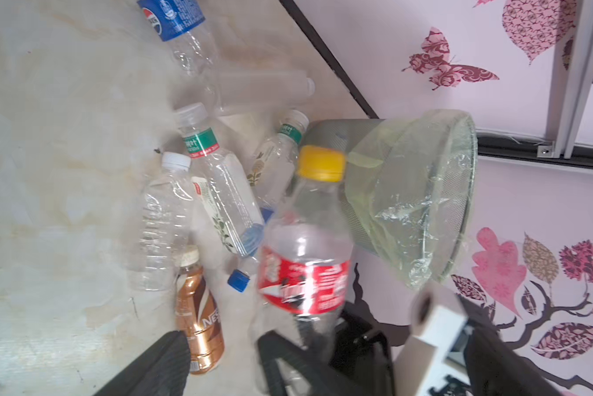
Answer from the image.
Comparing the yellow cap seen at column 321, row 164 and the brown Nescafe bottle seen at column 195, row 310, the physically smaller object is the yellow cap.
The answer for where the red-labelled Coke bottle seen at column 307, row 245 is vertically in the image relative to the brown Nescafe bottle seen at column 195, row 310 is up.
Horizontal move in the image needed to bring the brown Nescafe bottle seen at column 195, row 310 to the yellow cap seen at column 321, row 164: right.
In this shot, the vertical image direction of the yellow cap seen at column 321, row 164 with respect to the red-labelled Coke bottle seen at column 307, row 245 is up.
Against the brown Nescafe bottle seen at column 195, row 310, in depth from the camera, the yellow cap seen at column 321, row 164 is closer.
